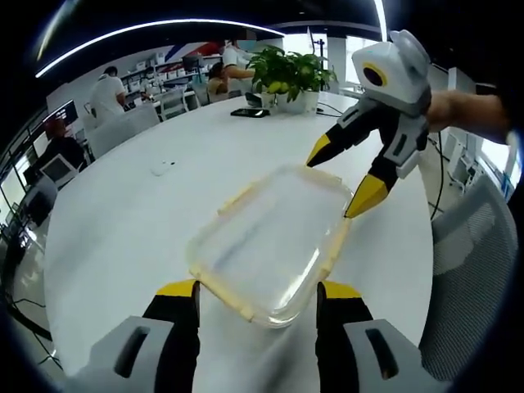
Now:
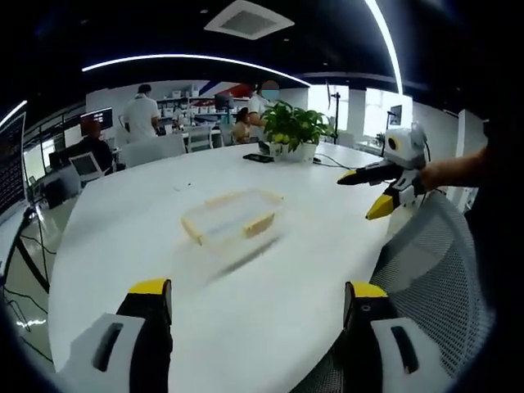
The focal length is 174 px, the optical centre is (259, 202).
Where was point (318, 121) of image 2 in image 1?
[319, 66]
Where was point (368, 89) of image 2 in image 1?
[348, 37]
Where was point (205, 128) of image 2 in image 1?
[176, 93]
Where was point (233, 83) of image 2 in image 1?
[200, 43]
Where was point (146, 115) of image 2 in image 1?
[110, 94]
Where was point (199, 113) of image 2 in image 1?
[168, 79]
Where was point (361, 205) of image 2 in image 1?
hidden
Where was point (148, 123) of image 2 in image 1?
[113, 101]
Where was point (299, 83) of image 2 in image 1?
[273, 34]
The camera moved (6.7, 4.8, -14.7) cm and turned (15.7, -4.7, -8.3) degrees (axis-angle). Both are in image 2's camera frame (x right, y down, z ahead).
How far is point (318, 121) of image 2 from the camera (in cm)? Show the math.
Match in image 1: (319, 66)
Lens distortion: too large to triangulate
Depth by eye ≈ 76.9 cm
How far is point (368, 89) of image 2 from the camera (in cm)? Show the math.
Match in image 1: (348, 37)
Lens distortion: too large to triangulate
Depth by eye ≈ 396.1 cm
